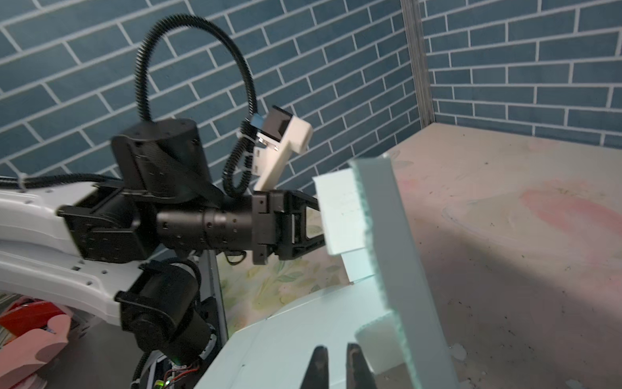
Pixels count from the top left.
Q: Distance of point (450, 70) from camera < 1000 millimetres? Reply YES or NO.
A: YES
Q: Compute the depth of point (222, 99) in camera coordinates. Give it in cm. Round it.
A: 63 centimetres, roughly.
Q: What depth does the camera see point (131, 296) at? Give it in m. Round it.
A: I'd say 0.34 metres.
